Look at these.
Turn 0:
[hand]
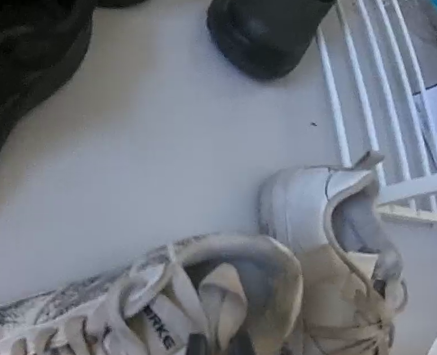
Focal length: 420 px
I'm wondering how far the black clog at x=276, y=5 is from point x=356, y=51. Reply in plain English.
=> approx 236 millimetres
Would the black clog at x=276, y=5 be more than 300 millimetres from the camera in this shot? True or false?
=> True.
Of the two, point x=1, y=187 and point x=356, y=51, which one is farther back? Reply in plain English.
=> The more distant is point x=356, y=51.
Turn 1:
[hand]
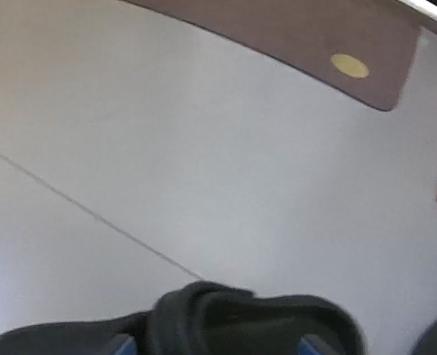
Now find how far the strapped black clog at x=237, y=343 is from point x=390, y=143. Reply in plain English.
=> It comes to 325 millimetres.
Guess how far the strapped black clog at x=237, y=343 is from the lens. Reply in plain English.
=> Maybe 221 millimetres.
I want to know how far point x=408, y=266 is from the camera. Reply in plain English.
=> Around 352 millimetres.
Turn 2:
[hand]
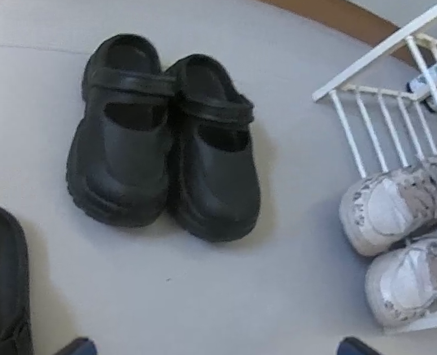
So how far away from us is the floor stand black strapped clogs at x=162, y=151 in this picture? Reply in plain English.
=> Roughly 460 millimetres.
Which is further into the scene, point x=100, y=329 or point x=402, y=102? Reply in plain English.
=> point x=402, y=102
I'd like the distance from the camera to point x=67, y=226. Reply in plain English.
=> 452 millimetres.
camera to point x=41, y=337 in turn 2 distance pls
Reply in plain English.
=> 391 millimetres.
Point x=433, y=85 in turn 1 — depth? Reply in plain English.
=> 559 millimetres or so.
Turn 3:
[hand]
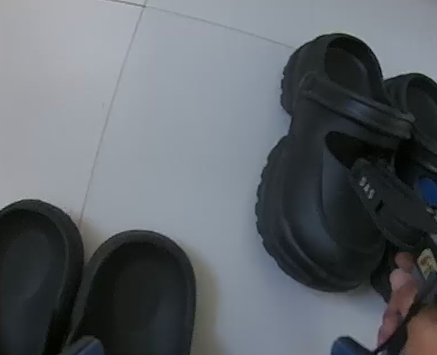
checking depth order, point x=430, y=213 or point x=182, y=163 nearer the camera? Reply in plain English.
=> Point x=430, y=213 is closest.
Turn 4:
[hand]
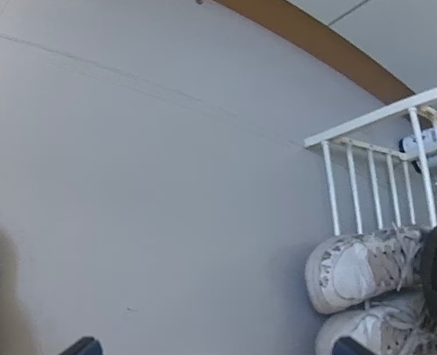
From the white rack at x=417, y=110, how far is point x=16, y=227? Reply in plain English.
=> They're about 565 millimetres apart.
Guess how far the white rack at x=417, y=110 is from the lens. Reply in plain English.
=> The white rack at x=417, y=110 sits about 573 millimetres away.
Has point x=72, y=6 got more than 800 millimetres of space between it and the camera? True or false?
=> False.
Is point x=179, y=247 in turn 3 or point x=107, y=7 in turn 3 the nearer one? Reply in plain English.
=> It looks like point x=179, y=247 in turn 3 is nearer.
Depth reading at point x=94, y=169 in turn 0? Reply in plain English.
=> It's 312 millimetres away.
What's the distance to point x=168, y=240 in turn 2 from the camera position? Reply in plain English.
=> Close to 499 millimetres.
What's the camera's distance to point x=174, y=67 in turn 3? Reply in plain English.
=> 413 millimetres, roughly.
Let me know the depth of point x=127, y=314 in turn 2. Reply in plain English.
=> About 441 millimetres from the camera.
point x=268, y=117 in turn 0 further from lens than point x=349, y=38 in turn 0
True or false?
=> False.
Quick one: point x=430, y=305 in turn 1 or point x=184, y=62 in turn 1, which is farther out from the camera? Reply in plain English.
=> Point x=184, y=62 in turn 1, by depth.
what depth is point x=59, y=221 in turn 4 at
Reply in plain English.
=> It's roughly 461 millimetres from the lens.
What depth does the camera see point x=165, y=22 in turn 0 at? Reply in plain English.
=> It's roughly 394 millimetres from the lens.
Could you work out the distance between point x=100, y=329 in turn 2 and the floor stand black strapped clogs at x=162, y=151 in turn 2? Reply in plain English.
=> That's roughly 208 millimetres.
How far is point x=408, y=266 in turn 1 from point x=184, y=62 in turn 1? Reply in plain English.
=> Just about 324 millimetres.
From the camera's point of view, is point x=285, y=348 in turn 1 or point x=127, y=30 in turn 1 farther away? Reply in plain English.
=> point x=127, y=30 in turn 1
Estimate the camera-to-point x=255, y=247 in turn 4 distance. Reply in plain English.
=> I'd estimate 601 millimetres.
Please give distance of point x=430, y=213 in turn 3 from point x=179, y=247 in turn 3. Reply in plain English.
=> approx 199 millimetres
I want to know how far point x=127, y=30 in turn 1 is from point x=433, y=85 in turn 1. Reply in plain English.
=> Straight line: 436 millimetres.
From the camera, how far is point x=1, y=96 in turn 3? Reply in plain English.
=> Maybe 364 millimetres.
